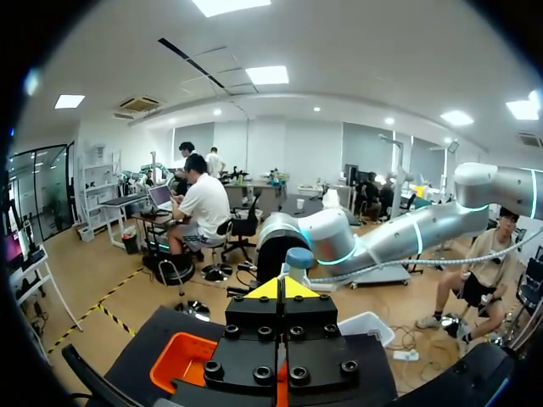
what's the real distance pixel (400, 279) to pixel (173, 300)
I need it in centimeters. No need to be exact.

The distance is about 239cm.

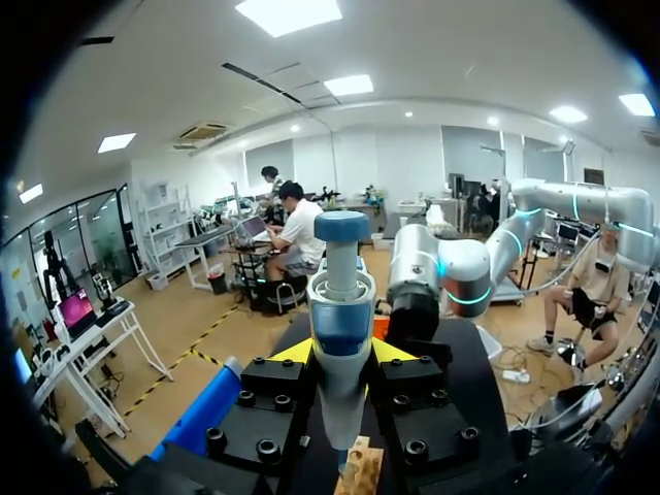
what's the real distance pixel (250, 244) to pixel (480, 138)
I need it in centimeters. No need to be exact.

The distance is about 549cm.

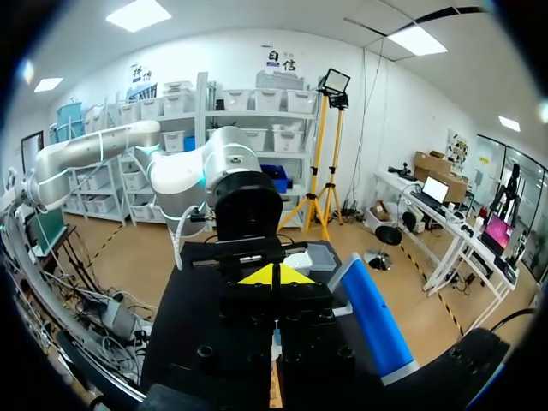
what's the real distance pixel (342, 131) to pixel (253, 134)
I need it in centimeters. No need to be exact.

The distance is about 129cm.

